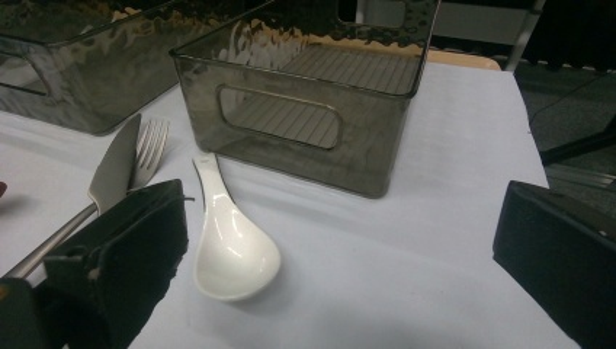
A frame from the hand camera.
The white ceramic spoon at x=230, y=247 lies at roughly 17.1 cm from the camera.
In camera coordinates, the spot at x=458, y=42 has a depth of 153.6 cm.
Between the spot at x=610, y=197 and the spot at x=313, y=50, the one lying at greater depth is the spot at x=610, y=197.
